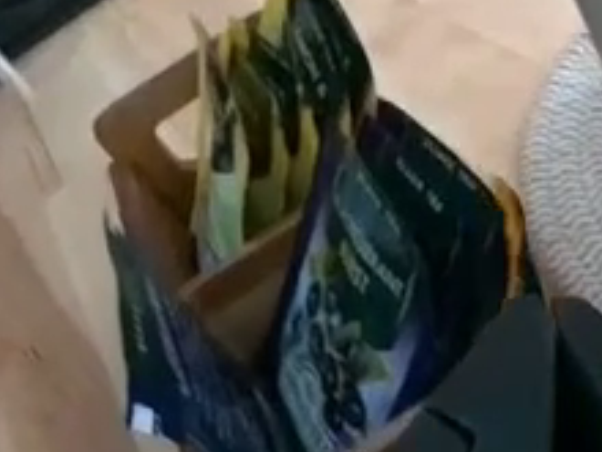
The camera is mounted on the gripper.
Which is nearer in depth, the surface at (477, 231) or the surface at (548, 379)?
The surface at (548, 379)
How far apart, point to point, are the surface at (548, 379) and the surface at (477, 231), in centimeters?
9.4 cm
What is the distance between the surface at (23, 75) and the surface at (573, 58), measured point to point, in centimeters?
35.3 cm
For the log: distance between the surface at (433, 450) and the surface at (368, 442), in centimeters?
10.3 cm
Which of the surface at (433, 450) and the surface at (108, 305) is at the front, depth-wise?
The surface at (433, 450)
